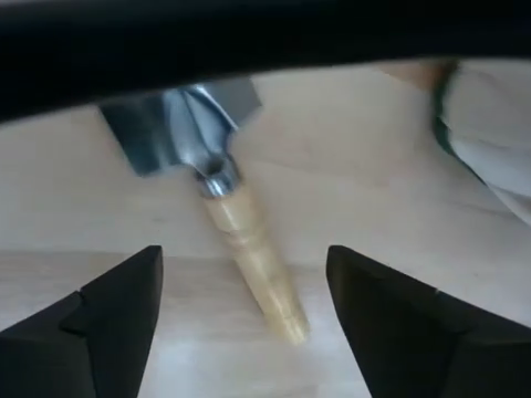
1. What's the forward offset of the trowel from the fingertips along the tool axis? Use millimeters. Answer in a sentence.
In the gripper's forward direction, the gap from the tips to the trowel measures 31 mm.
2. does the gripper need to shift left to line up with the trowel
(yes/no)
Yes.
